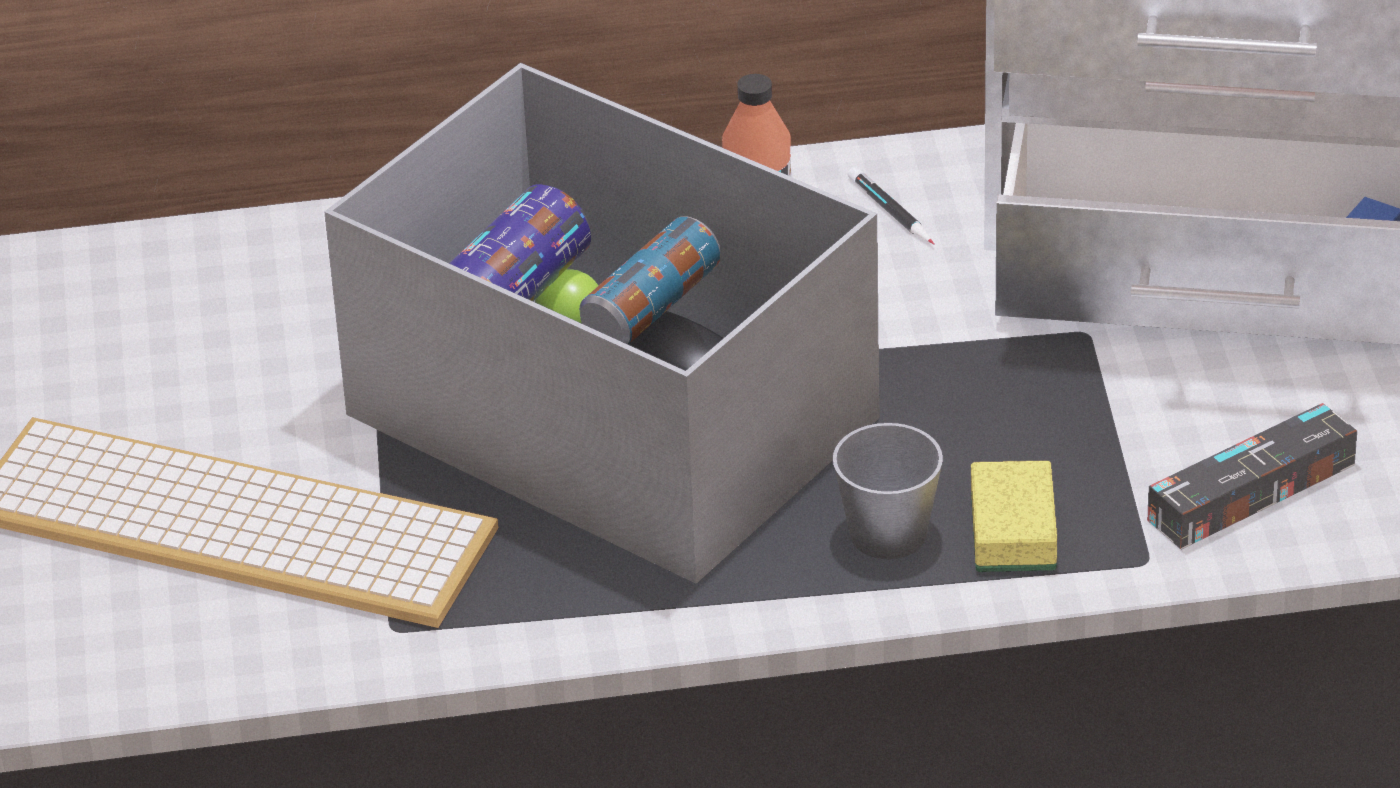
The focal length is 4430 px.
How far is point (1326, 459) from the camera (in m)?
3.71
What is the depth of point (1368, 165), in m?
3.93
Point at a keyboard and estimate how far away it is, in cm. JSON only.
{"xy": [240, 521], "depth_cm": 370.1}
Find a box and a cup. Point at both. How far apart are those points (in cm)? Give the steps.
Box: at (1251, 475), depth ≈ 367.1 cm
Cup: at (888, 487), depth ≈ 369.6 cm
Offset in the image plane ≈ 30.0 cm
Depth offset = 369.6 - 367.1 = 2.5 cm
Distance = √(offset in the image plane² + depth offset²) = √(30.0² + 2.5²) = 30.1 cm
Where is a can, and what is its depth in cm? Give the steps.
Pixel: (651, 280)
Opposite edges: (630, 258), (672, 305)
Size in the image = √((672 - 630)² + (305 - 258)²) = 63 px
Real size ≈ 5.2 cm
Depth = focal length × real size / size in the image = 4430 × 5.2 / 63 = 365.7 cm
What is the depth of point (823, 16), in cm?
421.1
